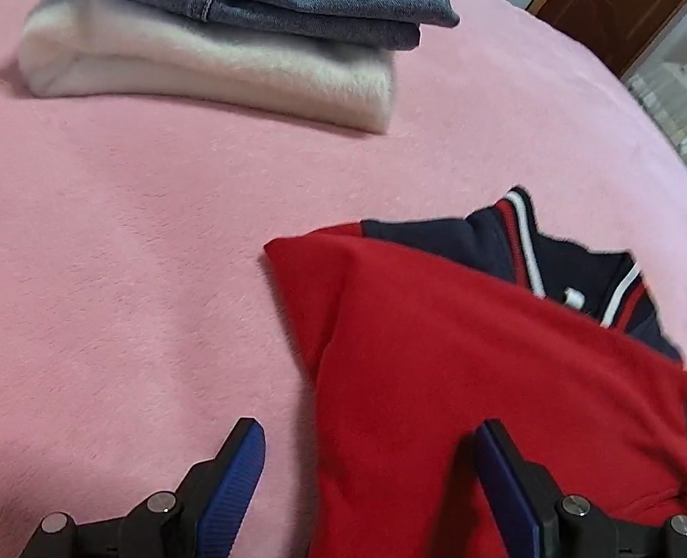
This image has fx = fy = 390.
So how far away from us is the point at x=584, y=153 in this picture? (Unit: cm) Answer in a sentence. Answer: The distance between the camera and the point at x=584, y=153 comes out to 36.1 centimeters.
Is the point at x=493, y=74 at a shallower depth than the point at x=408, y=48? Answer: No
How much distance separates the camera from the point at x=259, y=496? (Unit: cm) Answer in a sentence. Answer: Measured from the camera, the point at x=259, y=496 is 10.3 centimeters away.
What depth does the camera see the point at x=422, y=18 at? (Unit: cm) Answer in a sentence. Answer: The point at x=422, y=18 lies at roughly 18.0 centimeters from the camera.
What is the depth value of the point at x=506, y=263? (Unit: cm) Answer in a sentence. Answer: Seen from the camera, the point at x=506, y=263 lies at a depth of 17.2 centimeters.
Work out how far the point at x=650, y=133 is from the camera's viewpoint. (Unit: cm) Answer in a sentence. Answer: Seen from the camera, the point at x=650, y=133 lies at a depth of 67.0 centimeters.
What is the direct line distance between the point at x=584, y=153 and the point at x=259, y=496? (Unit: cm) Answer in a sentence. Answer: A straight line from the point at x=584, y=153 to the point at x=259, y=496 would be 43.9 centimeters long.
